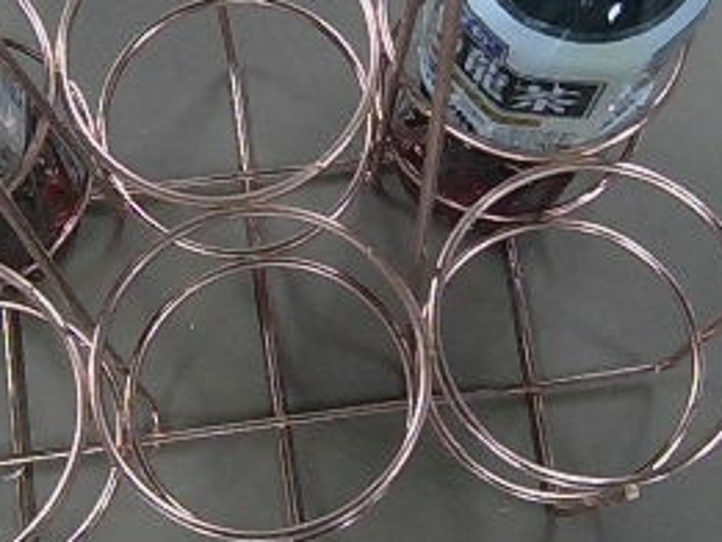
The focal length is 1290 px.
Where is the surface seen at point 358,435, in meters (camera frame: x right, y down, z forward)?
(-0.001, 0.056, 0.436)

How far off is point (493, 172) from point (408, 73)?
0.126ft

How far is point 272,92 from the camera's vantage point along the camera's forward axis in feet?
1.53

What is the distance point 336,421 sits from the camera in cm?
43.7

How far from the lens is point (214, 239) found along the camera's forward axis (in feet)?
1.49

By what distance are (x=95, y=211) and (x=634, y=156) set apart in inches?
7.58

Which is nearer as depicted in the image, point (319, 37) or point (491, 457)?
point (491, 457)

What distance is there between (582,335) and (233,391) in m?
0.12

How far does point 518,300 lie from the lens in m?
0.45

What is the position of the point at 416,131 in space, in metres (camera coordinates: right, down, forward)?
(0.017, -0.043, 0.400)

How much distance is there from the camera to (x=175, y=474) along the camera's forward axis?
0.43 meters

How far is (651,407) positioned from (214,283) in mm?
157

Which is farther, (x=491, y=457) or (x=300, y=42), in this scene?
(x=300, y=42)

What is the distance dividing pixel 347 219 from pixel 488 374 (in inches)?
2.89

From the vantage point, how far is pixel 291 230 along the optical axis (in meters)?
0.45

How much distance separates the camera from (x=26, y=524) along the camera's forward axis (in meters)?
0.42

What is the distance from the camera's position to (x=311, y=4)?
474 millimetres

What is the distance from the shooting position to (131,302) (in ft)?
1.47

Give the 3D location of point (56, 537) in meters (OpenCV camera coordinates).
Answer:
(-0.101, 0.088, 0.426)

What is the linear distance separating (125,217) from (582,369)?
168 millimetres
